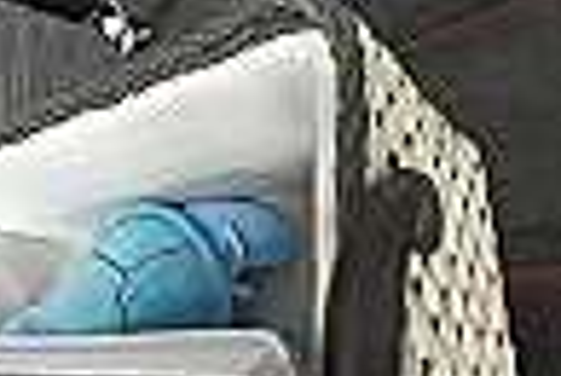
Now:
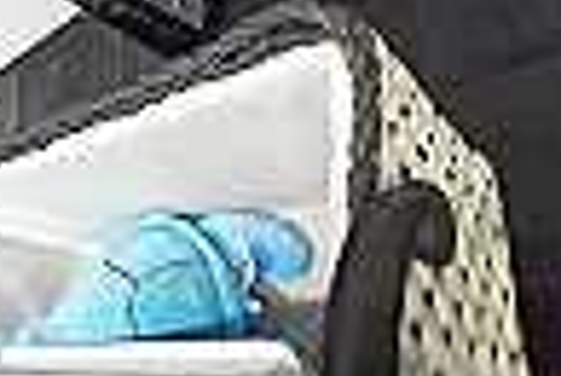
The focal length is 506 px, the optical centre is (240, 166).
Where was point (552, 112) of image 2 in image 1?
[524, 69]
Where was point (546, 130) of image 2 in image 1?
[517, 91]
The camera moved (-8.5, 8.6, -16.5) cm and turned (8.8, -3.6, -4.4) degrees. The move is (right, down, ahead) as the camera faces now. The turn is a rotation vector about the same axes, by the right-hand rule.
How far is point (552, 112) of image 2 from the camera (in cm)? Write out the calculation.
Match in image 1: (524, 69)
Lens distortion: small
Without the rotation = (524, 69) rotated by (-8.8, 3.6, 4.4) degrees = (567, 169)
Parallax in y = 169 − 112 = 57 px
Pixels from centre = 169 − 166 = 3 px
Depth = (focal length × move down − pixels from centre × move ahead) ÷ parallax = (506 × 8.6 − 3 × (-16.5)) ÷ 57 = (4351.6 − (-49.5)) ÷ 57 = 4401.1 ÷ 57 = 77.2 cm
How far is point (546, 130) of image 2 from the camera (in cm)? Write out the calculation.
Match in image 1: (517, 91)
Lens distortion: small
Without the rotation = (517, 91) rotated by (-8.8, 3.6, 4.4) degrees = (560, 191)
Parallax in y = 191 − 130 = 61 px
Pixels from centre = 191 − 166 = 25 px
Depth = (focal length × move down − pixels from centre × move ahead) ÷ parallax = (506 × 8.6 − 25 × (-16.5)) ÷ 61 = (4351.6 − (-412.5)) ÷ 61 = 4764.1 ÷ 61 = 78.1 cm
